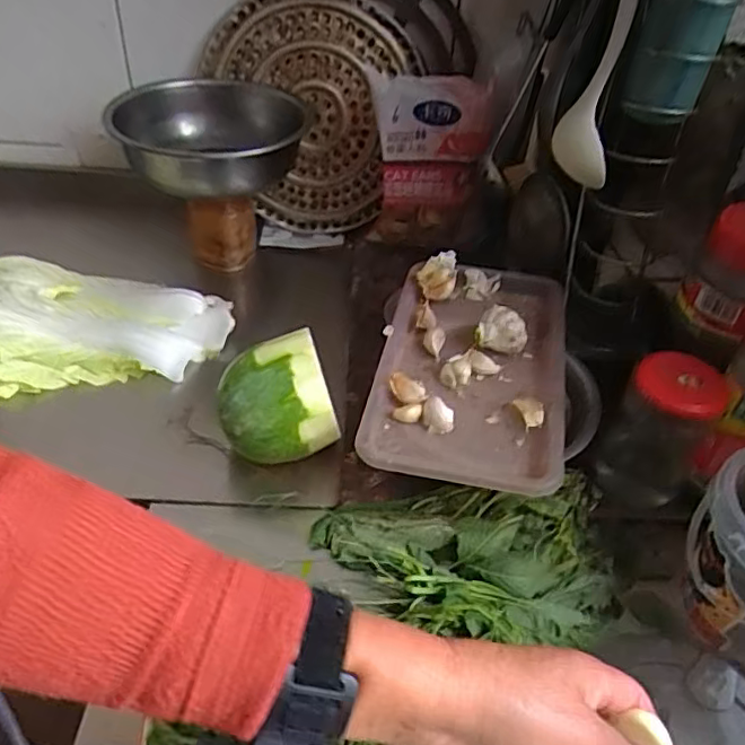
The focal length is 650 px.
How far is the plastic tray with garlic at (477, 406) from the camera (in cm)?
56.2
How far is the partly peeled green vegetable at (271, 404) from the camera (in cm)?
55.6
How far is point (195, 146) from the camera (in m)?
0.691
